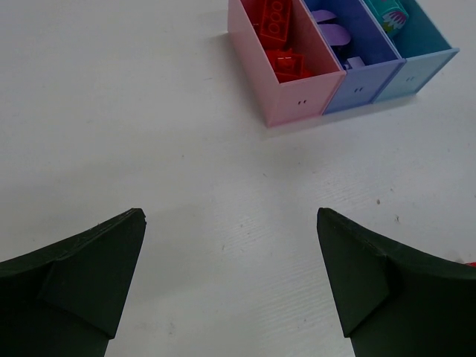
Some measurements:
Q1. Splitting the image down the middle and listing items per half, on which half's list, left or right, does the purple-blue bin at [364, 82] appear?
A1. right

Q2. In photo terms, if a rope tied to the purple-blue bin at [364, 82] is pulled leftwards, does the purple-blue bin at [364, 82] move toward the centre or away from the centre?
A2. toward the centre

